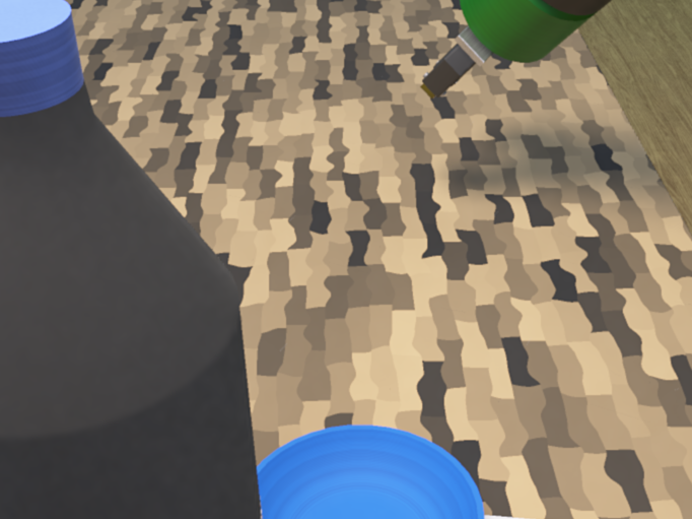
Work out how far the spot at pixel (121, 18) is from the camera's viewpoint. Answer: 42.9 inches.
Depth-wise, the spot at pixel (29, 169) or the spot at pixel (428, 388): which comes first? Answer: The spot at pixel (29, 169).
Determine the additional camera distance of the spot at pixel (96, 36) over the spot at pixel (347, 335). Answer: 17.0 inches.
Which of these is closer to the viewer: the spot at pixel (448, 228) or the spot at pixel (454, 2)? Answer: The spot at pixel (448, 228).
If you measured straight from the spot at pixel (29, 169) to the spot at pixel (96, 36) with a ruler, what would you get? Answer: 34.9 inches.
